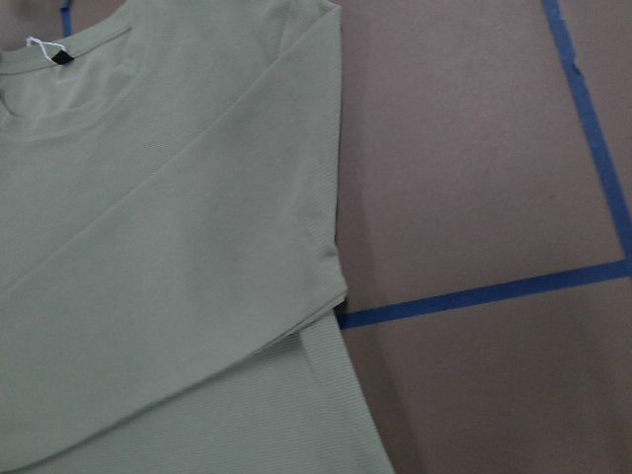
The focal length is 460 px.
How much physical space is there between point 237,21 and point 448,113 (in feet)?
0.642

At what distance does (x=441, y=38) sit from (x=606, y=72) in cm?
11.0

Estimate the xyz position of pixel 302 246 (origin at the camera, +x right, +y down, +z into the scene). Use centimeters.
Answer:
(-1.0, 0.8, 32.3)

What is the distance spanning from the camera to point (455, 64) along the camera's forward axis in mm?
323

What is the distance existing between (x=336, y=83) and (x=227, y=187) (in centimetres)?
11.3

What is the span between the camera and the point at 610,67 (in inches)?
11.60

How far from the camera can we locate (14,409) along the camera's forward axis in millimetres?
358

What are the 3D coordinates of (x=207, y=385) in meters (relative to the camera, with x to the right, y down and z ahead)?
(-0.076, 0.105, 0.319)

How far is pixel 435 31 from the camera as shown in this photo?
1.093 ft

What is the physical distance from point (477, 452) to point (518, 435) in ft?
0.085

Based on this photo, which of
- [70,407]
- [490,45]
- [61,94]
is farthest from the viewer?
[61,94]

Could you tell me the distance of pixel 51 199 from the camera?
0.396 meters

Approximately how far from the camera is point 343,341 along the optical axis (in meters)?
0.299

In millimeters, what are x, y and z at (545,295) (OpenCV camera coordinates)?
(138, 37, 277)

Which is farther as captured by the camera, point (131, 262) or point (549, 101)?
point (131, 262)

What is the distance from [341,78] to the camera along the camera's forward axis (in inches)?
13.54

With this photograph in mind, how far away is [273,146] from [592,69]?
8.77 inches

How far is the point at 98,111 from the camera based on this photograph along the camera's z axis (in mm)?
402

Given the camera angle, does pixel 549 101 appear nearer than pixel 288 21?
Yes

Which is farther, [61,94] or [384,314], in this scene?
[61,94]

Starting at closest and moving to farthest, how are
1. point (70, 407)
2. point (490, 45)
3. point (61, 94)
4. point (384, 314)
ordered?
1. point (384, 314)
2. point (490, 45)
3. point (70, 407)
4. point (61, 94)

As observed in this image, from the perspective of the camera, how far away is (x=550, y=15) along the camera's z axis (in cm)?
31.3

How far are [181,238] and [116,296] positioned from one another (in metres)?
0.069
